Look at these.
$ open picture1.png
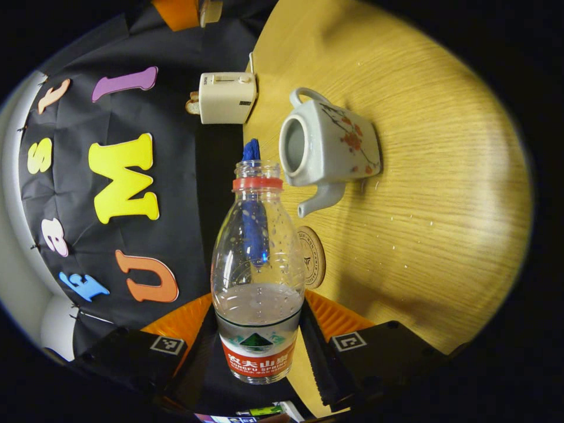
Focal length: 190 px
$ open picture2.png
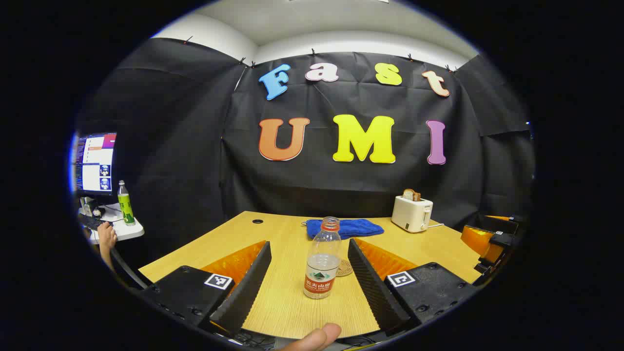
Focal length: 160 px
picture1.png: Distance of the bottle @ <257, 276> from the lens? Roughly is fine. Around 0.09 m.
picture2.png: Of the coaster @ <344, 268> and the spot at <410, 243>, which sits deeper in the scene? The spot at <410, 243>.
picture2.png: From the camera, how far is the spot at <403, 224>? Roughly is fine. Around 0.59 m.
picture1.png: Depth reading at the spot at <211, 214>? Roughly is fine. Around 0.60 m.
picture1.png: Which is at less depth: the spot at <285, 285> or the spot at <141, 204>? The spot at <285, 285>.
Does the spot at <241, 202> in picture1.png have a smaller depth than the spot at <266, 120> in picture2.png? Yes.
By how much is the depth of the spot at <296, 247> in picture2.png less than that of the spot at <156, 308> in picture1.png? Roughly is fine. 0.14 m.
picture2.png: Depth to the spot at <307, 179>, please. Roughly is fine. Around 0.80 m.
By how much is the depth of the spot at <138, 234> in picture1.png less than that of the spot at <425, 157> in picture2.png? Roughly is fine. 0.14 m.
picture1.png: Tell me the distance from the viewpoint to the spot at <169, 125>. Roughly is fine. Around 0.48 m.
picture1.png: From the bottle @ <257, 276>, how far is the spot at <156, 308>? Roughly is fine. Around 0.87 m.
